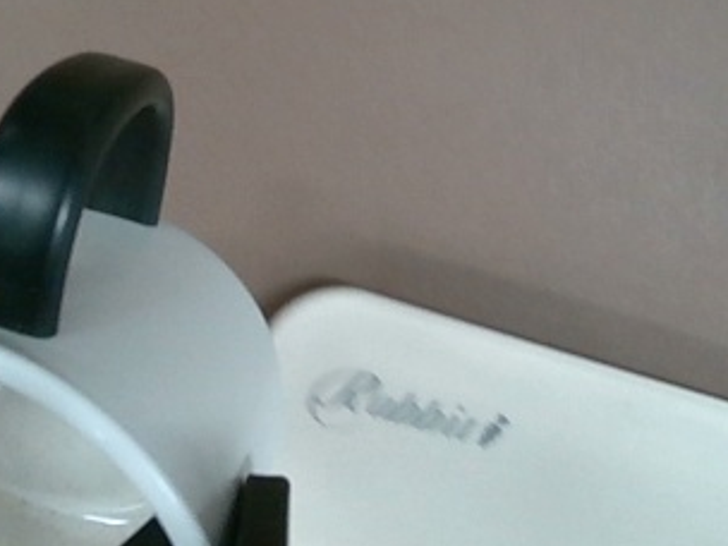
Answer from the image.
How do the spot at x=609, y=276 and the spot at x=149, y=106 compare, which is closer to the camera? The spot at x=149, y=106
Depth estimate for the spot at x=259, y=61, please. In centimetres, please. 36.3 cm
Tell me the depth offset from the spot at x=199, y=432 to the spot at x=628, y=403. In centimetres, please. 27.7 cm
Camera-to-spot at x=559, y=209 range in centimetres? 40.0 cm
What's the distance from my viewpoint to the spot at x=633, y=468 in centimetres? 43.0 cm
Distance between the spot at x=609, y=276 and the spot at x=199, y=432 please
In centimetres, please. 29.7 cm
